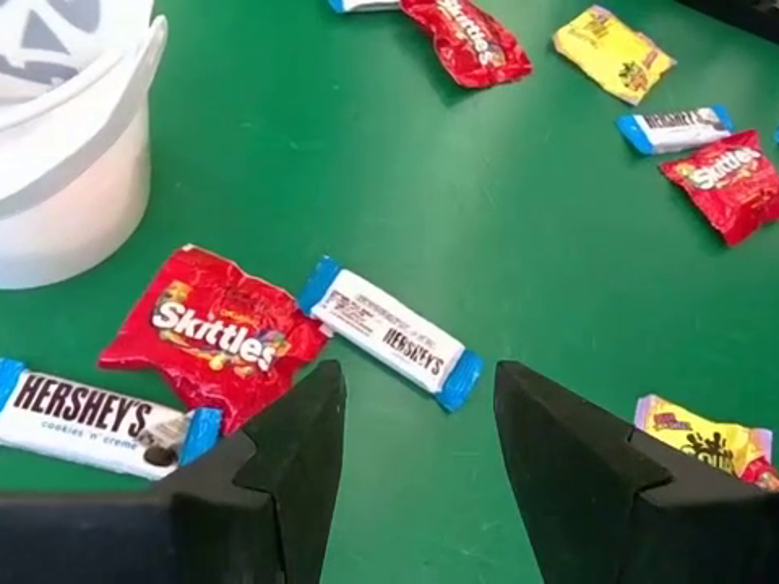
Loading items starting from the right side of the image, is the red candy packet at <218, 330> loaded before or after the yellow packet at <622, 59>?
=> after
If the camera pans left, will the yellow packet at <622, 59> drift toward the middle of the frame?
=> no
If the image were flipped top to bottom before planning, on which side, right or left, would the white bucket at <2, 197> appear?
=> left
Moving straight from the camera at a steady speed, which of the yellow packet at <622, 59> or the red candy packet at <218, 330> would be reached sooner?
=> the red candy packet
